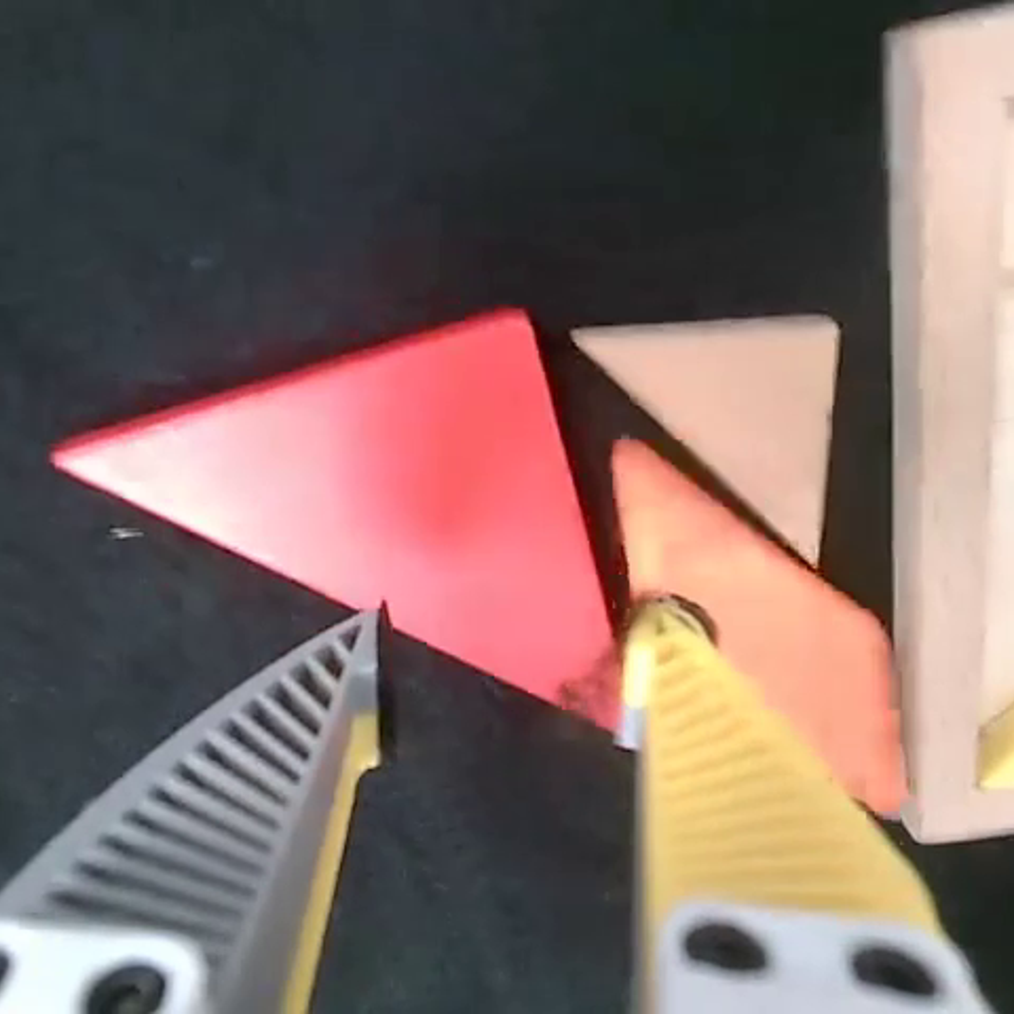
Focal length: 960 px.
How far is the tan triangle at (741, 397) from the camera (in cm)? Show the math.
Actual span ≈ 2.4 cm
Opposite edges: (691, 451), (818, 317)
Apparent span = sqrt((818 - 691)^2 + (451 - 317)^2) = 185 px
Depth = focal length * actual span / apparent span = 960 * 2.4 / 185 = 12.5 cm
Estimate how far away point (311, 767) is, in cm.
9.8
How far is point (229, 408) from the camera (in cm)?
12.7
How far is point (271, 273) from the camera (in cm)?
13.1
